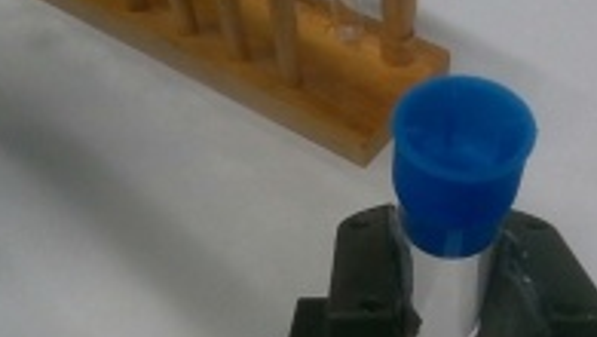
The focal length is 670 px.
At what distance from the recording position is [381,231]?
0.089 metres

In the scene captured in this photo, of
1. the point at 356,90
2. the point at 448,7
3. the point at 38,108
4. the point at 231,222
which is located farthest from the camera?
the point at 448,7

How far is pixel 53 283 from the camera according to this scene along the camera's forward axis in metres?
0.245

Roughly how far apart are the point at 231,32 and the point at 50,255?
114mm

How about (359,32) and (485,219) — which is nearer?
(485,219)

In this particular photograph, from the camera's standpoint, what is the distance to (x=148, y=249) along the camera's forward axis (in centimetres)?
25.2

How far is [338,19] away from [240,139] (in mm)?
68

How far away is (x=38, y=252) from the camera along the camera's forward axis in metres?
0.255

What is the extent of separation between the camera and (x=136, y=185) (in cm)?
27.3

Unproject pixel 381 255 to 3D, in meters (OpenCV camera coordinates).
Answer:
(0.011, 0.011, 0.084)

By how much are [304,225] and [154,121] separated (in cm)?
8.8

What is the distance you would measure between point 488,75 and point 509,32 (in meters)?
0.035

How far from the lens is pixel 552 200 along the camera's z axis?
25.3 cm

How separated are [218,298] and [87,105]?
0.393 ft

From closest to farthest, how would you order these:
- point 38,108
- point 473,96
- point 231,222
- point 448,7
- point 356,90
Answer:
point 473,96
point 231,222
point 356,90
point 38,108
point 448,7

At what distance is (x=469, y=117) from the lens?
0.066m

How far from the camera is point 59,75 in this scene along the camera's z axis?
0.322m

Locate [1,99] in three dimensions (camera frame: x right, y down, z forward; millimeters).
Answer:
(-129, -29, 313)

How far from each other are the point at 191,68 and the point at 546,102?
0.159 metres

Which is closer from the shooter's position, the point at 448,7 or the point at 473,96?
the point at 473,96

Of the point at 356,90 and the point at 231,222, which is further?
the point at 356,90

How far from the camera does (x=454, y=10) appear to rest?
0.336 metres

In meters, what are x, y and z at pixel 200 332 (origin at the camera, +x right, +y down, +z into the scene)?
(-0.033, 0.056, 0.227)
